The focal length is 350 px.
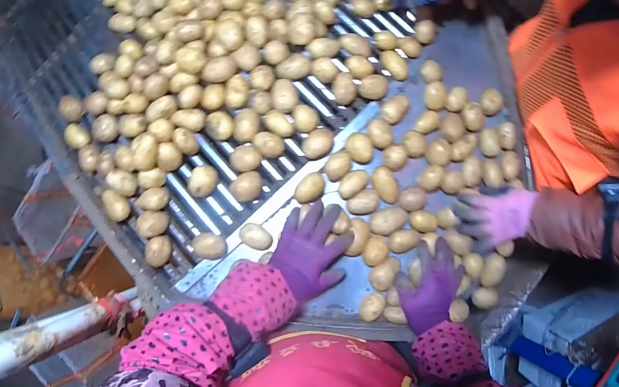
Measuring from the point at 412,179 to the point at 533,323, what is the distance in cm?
82.8

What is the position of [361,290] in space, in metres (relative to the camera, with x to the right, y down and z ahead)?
(0.102, 0.183, 0.639)

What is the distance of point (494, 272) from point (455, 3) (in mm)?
583

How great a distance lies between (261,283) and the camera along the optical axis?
1.528ft

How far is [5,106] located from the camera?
4.047ft

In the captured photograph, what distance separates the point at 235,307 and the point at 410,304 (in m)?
0.285

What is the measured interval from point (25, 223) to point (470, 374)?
3.606ft

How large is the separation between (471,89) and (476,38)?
13.9 centimetres

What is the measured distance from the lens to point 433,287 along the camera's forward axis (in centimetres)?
53.7

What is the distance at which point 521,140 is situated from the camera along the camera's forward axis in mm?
628

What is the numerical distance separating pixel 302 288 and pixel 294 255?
5.3cm

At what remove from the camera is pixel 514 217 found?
541mm

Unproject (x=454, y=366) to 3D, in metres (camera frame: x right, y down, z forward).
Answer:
(0.218, 0.251, 0.429)

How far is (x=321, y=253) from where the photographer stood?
0.544 meters

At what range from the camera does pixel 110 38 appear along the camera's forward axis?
2.184ft

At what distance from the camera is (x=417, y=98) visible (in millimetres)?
666

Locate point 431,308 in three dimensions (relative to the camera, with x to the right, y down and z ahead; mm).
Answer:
(205, 188, 524)

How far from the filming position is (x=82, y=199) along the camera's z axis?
21.52 inches
